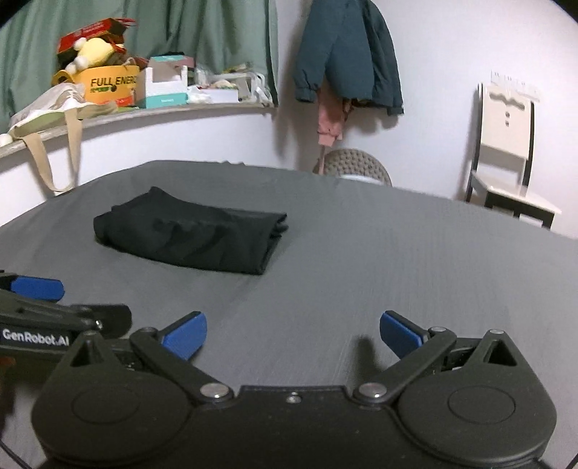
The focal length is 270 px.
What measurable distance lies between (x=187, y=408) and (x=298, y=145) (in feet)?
5.144

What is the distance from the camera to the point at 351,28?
84.5 centimetres

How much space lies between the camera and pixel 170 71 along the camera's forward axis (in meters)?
0.668

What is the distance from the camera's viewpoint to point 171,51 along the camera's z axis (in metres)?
1.043

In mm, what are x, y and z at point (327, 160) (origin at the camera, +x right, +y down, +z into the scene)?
(191, -517, 1495)

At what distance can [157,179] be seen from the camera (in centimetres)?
44.0

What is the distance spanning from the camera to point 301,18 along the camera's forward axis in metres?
1.075

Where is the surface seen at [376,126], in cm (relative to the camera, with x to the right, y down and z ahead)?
(45.4, -67.9, 132.9)

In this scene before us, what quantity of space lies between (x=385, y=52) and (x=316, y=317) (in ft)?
4.415

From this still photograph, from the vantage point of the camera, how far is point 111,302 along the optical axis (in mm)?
150

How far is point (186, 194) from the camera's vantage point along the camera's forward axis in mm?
360

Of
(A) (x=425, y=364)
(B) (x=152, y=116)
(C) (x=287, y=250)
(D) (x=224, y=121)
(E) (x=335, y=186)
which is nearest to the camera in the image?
(A) (x=425, y=364)

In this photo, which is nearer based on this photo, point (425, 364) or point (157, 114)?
point (425, 364)

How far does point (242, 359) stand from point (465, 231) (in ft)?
0.980

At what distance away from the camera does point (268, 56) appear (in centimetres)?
97.1

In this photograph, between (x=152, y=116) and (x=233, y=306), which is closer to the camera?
(x=233, y=306)

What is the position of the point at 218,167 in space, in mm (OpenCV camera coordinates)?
(-147, -157, 489)

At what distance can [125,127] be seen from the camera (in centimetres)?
54.3

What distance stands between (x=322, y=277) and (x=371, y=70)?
1174 millimetres

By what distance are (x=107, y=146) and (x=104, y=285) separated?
1.827 feet

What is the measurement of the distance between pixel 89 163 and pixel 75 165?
5.4 cm

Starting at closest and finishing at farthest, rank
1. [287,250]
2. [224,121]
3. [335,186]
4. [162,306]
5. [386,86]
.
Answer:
[162,306] → [287,250] → [335,186] → [224,121] → [386,86]
